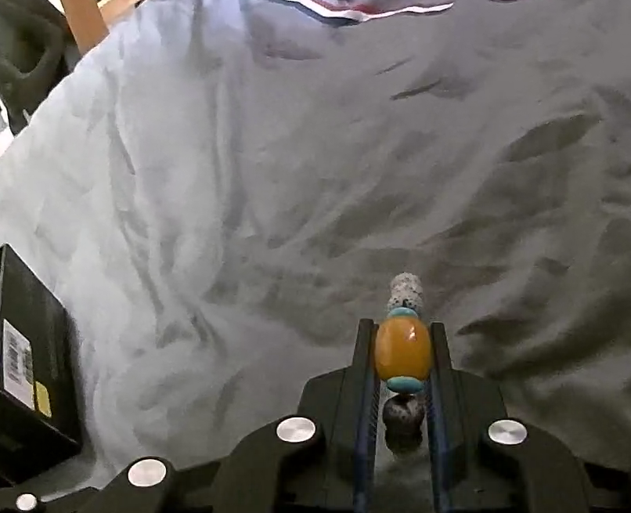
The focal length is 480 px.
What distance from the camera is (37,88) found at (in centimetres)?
120.7

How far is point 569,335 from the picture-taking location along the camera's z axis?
14.2 centimetres

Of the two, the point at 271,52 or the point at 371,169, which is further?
the point at 271,52

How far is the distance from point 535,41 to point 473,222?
0.476 feet

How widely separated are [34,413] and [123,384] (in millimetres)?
53

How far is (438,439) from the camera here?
0.266 ft

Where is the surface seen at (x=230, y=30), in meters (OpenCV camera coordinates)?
(-0.081, -0.195, 0.392)

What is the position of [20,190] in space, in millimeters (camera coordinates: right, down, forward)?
(-265, -51, 371)

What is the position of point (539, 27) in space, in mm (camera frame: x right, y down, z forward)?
(136, -144, 256)

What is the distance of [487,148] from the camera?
0.684ft

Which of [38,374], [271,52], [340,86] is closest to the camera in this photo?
[38,374]

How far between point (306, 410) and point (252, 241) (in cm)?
17.2

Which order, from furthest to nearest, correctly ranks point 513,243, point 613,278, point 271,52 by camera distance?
point 271,52 > point 513,243 > point 613,278

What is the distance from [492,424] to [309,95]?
28.5 centimetres

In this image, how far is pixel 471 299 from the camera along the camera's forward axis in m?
0.176

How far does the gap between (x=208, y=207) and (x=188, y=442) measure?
0.145 meters

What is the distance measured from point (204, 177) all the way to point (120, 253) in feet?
0.248

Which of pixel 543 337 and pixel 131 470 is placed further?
pixel 543 337

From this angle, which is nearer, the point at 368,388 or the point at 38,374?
the point at 368,388

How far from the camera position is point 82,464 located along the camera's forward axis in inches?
8.38

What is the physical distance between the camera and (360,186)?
0.240 m

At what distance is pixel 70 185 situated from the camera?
364 mm

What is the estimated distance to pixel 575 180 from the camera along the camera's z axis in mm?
171
